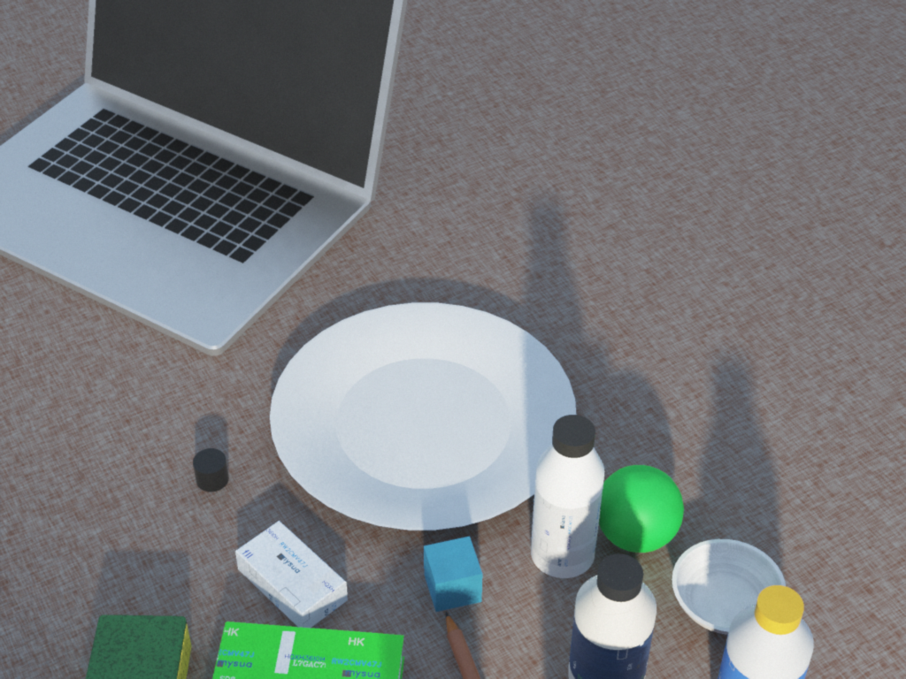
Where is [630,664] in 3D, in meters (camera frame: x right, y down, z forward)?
(0.121, 0.222, 1.035)

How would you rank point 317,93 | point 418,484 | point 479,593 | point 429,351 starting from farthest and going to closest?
point 317,93 > point 429,351 > point 418,484 > point 479,593

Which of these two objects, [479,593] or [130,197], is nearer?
[479,593]

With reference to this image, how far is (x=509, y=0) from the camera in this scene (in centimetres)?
171.2

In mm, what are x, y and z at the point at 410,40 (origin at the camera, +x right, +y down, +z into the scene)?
(-47, -328, 1655)

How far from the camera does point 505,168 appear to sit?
149.9cm

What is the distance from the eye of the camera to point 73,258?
4.540ft

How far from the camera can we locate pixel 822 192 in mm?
1475

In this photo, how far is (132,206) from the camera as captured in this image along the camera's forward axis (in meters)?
1.44

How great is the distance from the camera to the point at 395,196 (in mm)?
1467

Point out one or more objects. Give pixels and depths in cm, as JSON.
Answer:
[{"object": "box", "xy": [291, 576], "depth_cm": 112.0}, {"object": "bottle", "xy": [769, 638], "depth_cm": 98.3}]

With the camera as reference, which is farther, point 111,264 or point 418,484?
point 111,264

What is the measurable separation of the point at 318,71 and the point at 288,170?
0.11 m

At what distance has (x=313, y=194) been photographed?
1.45 m

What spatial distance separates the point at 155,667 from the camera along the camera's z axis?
1050mm

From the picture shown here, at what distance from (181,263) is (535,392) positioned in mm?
354

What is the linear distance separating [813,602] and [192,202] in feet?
2.25

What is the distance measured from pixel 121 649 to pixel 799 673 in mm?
464
